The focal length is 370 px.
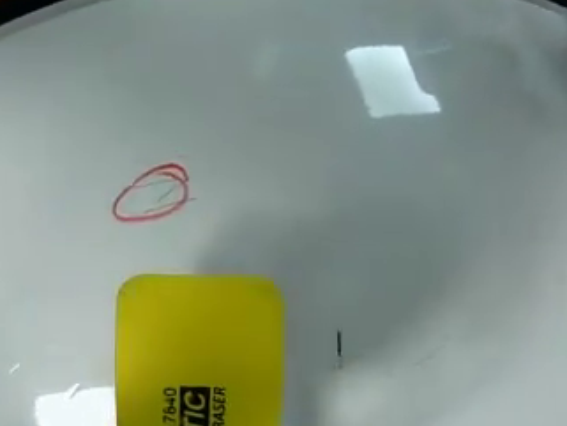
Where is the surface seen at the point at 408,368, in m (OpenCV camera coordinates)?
(0.065, 0.072, 0.166)

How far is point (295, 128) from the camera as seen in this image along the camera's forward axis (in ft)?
0.606

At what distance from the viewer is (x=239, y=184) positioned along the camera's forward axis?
174 millimetres

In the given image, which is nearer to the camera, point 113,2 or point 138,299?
point 138,299

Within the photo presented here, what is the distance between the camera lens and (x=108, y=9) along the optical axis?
19.1cm

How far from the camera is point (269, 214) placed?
0.566 ft

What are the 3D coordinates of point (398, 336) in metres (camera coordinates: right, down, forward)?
(0.058, 0.057, 0.169)

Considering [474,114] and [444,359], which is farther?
[474,114]

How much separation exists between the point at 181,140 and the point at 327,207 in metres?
0.077

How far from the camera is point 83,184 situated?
16.4 cm

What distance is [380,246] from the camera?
0.581 ft

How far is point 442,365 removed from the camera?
0.554ft

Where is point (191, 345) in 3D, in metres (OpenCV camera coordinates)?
(-0.023, 0.034, 0.089)

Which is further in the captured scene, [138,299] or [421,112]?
[421,112]

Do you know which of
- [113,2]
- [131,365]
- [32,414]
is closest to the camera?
[131,365]

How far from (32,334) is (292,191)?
145mm

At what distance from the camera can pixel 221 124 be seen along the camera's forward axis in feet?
0.591

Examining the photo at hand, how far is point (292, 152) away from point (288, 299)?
0.070 m

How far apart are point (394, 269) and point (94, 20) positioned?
0.727 feet

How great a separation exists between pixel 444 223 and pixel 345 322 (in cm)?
7.5

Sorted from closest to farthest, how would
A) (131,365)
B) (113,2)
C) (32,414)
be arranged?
(131,365) → (32,414) → (113,2)

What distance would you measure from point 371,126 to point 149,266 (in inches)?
5.22

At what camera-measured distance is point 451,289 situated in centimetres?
17.8
